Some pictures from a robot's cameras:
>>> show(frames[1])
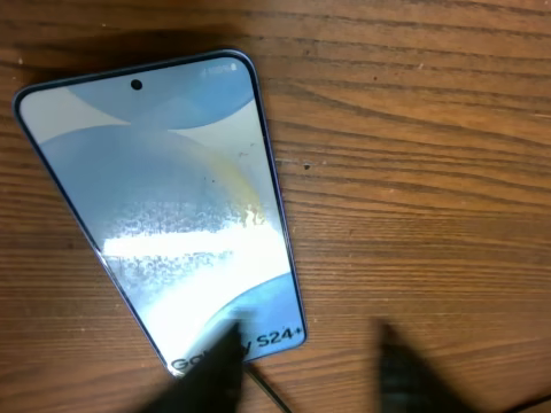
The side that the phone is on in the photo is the left.
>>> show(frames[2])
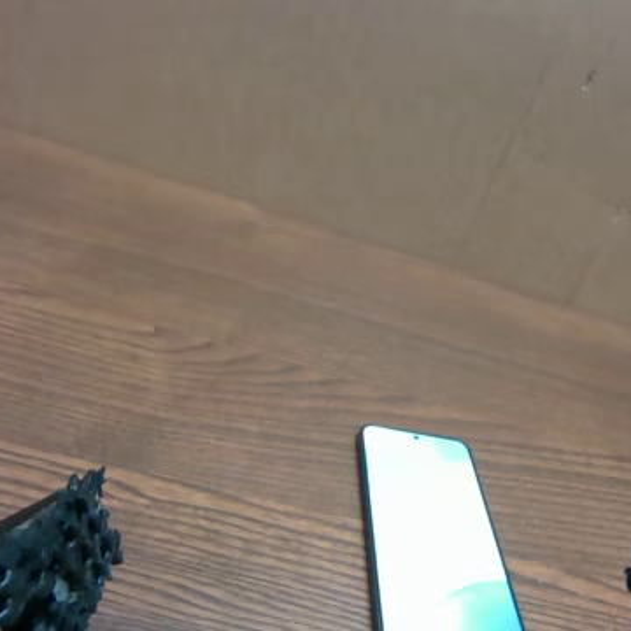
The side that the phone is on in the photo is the right.
